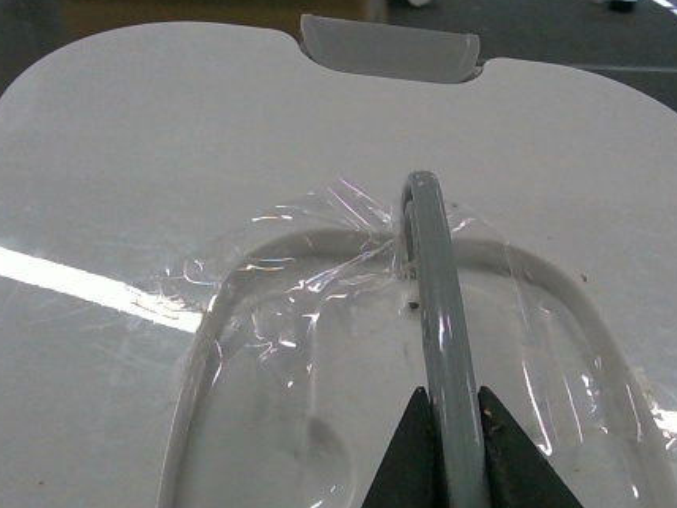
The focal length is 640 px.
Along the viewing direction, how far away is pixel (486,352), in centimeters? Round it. 14cm.
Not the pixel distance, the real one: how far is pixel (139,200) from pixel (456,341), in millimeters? 107mm.
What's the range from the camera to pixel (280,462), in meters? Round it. 0.12m.
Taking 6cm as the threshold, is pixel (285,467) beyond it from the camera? Yep.
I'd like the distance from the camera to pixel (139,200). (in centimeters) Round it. 17cm.
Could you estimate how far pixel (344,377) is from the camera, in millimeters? 137mm.
